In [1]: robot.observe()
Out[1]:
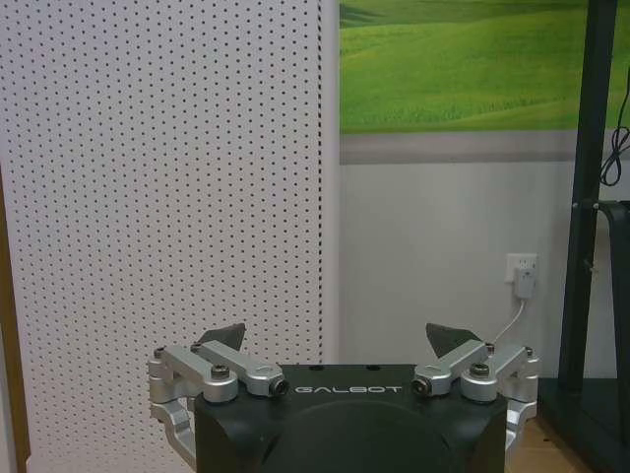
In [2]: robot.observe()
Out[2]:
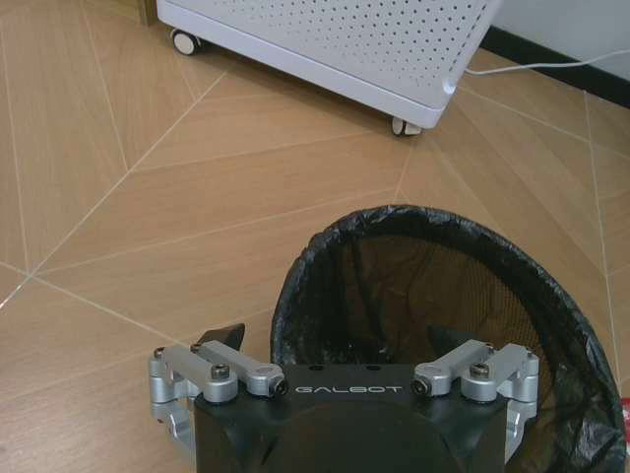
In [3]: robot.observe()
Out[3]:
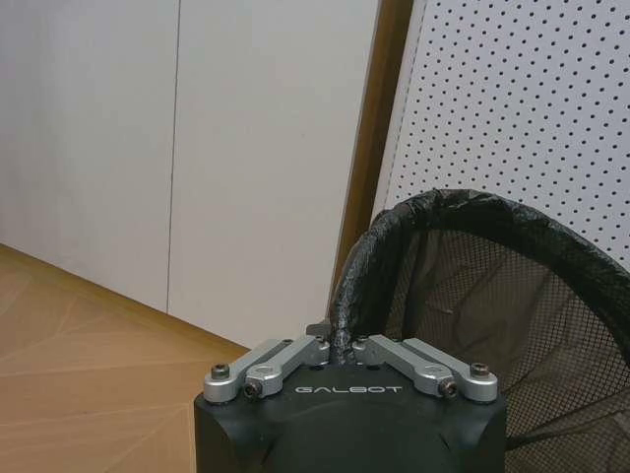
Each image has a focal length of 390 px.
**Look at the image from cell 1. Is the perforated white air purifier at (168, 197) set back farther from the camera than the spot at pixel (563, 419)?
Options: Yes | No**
No

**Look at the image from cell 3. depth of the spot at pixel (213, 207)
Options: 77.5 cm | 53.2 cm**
77.5 cm

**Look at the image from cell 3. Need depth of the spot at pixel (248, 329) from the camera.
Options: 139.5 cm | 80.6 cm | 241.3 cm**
80.6 cm

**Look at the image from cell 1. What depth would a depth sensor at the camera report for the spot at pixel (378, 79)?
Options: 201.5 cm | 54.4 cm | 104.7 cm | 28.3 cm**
104.7 cm

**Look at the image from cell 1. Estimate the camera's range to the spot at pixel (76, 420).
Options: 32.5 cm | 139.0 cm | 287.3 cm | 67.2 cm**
67.2 cm

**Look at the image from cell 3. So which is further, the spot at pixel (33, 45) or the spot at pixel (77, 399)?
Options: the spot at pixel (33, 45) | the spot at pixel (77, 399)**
the spot at pixel (33, 45)

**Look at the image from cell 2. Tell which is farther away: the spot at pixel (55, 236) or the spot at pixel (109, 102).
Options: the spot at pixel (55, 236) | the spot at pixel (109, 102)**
the spot at pixel (109, 102)

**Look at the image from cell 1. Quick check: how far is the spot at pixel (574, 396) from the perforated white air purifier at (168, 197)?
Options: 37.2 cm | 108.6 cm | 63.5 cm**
108.6 cm

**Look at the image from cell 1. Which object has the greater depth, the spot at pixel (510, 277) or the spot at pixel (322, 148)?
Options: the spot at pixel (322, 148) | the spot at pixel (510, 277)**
the spot at pixel (510, 277)

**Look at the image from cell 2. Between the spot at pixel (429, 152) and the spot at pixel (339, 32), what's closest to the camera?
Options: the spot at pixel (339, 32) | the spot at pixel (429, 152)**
the spot at pixel (339, 32)

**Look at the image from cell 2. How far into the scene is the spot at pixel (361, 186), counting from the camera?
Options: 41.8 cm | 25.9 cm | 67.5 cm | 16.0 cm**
67.5 cm

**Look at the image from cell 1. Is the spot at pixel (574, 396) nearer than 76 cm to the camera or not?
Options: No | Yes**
No

